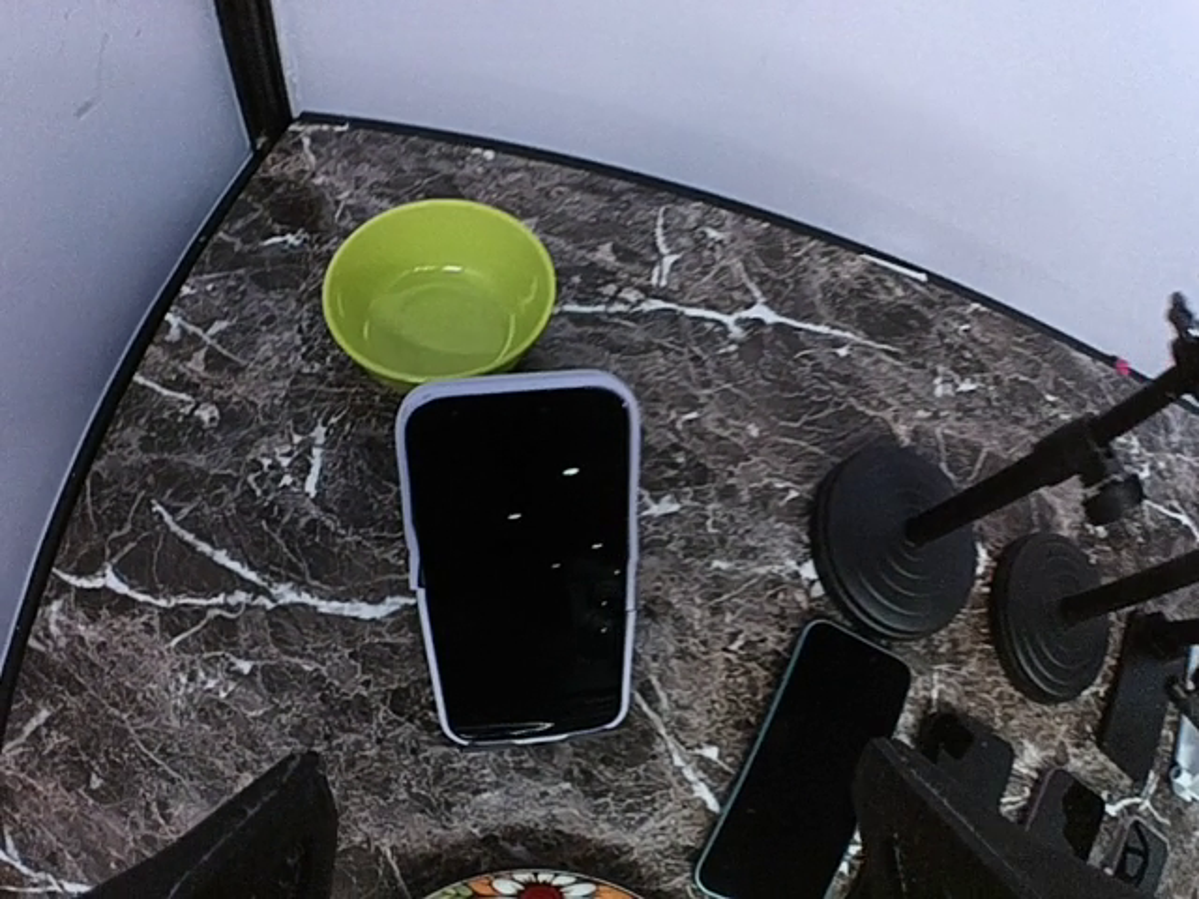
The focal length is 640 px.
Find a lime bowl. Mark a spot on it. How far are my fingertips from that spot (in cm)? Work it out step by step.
Where the fingertips would meet: pixel (598, 791), depth ~ 9.2 cm
Lime bowl: pixel (439, 291), depth ~ 33.8 cm
Forward = object depth - fingertip depth = 33.8 - 9.2 = 24.6 cm
Right of the fingertips ~ -8.1 cm
Down from the fingertips ~ -14.1 cm
Total distance = sqrt(forward**2 + right**2 + down**2) = sqrt(24.6**2 + (-8.1)**2 + (-14.1)**2) = 29.5 cm
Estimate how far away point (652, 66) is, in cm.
36.2
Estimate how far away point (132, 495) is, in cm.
27.9
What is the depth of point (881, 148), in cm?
37.4
